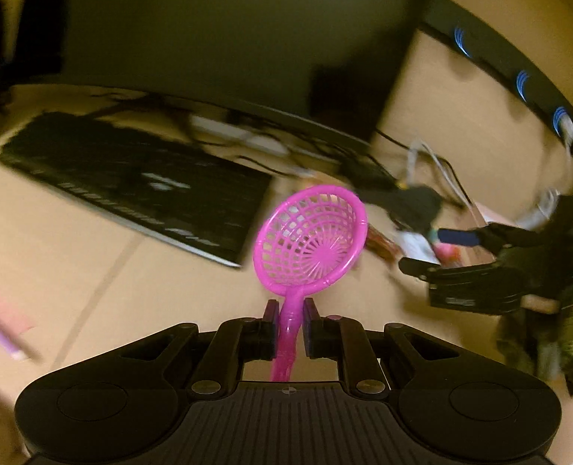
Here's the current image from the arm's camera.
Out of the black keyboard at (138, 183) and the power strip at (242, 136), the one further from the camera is the power strip.
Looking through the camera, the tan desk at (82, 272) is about eight inches away.
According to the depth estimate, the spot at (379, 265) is thirteen inches from the camera.
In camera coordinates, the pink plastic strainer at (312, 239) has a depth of six inches.
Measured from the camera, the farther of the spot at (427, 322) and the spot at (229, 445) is the spot at (427, 322).
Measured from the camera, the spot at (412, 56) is fifteen inches away.
